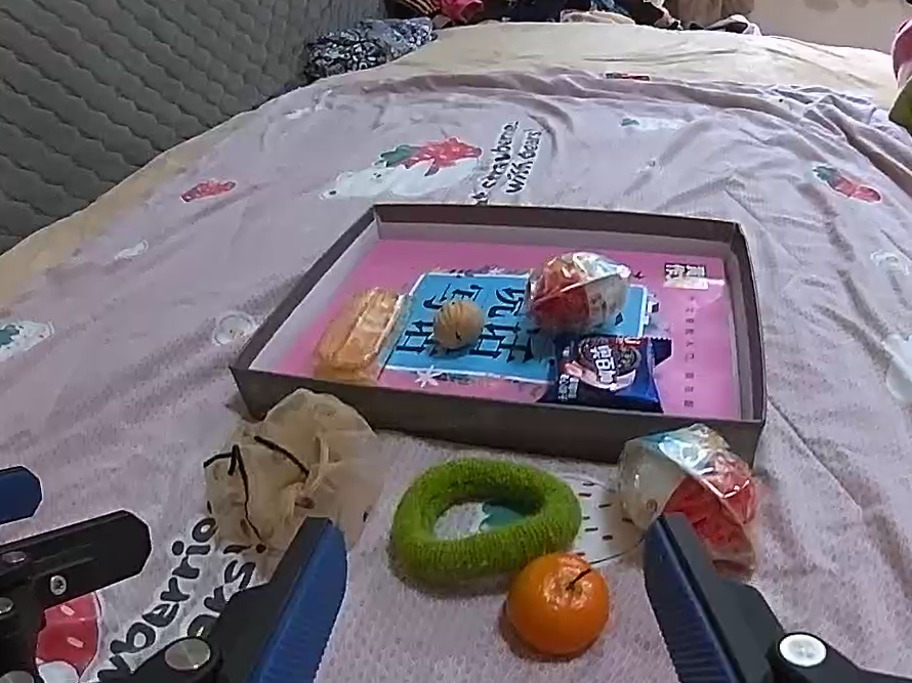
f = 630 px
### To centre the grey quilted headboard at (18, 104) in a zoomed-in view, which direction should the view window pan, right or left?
left

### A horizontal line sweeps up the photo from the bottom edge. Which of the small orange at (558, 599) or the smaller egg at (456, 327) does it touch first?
the small orange

